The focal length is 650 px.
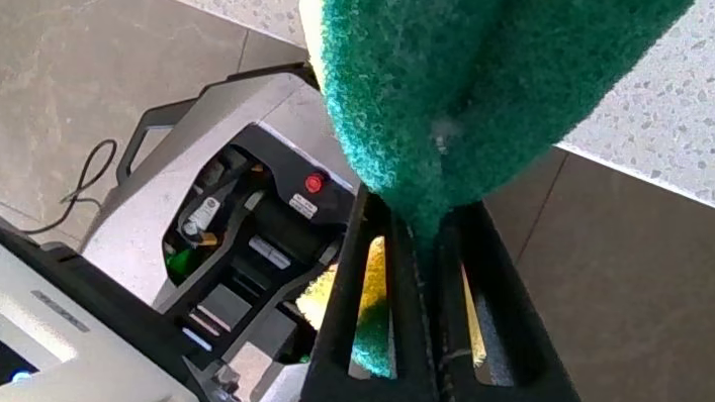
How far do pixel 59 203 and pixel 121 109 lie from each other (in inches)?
14.01

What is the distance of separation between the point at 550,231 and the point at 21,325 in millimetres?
1132

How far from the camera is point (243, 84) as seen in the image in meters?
1.066

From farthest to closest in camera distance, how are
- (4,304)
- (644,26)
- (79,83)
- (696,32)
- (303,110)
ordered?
(79,83), (303,110), (4,304), (696,32), (644,26)

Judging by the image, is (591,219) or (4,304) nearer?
(4,304)

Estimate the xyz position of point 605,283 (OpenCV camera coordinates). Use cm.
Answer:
(51.1, 17.2, 132.9)

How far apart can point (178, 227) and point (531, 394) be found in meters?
1.135

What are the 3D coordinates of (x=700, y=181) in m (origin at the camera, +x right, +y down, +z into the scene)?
(0.143, -0.008, 0.270)

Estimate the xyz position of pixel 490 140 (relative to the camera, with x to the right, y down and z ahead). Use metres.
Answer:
(0.021, -0.009, 0.103)

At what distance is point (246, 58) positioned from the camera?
132.3 cm

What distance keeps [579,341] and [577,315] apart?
5.8 cm

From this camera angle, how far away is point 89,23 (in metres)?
1.420

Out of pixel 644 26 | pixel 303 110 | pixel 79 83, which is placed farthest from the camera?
pixel 79 83

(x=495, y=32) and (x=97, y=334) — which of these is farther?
(x=97, y=334)

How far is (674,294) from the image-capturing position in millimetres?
1305

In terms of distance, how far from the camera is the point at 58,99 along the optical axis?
5.066ft

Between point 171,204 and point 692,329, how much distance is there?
1057 mm

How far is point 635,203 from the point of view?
1.292 meters

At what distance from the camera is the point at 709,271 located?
128.3 centimetres

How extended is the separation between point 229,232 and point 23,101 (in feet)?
2.625

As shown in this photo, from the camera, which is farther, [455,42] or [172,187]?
[172,187]

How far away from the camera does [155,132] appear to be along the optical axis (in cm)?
115.8

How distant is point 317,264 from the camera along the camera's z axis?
3.722ft
